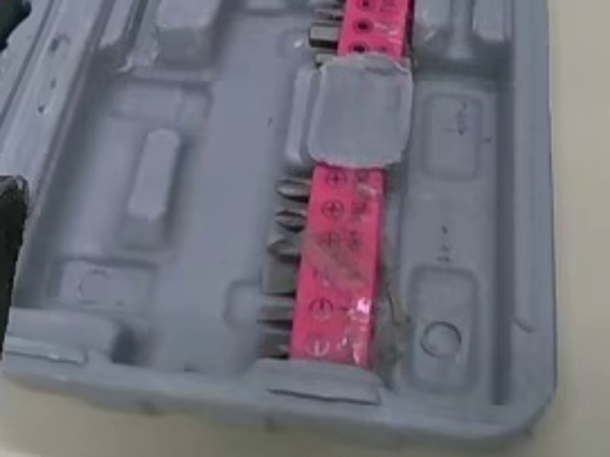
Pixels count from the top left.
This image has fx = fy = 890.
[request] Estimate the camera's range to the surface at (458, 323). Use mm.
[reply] 186
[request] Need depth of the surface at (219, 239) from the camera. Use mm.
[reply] 197
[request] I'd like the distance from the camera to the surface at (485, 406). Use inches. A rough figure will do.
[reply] 7
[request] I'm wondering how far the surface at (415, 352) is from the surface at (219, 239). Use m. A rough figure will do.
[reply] 0.05
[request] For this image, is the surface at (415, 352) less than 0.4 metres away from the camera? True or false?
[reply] True.
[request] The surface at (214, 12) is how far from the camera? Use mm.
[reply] 224
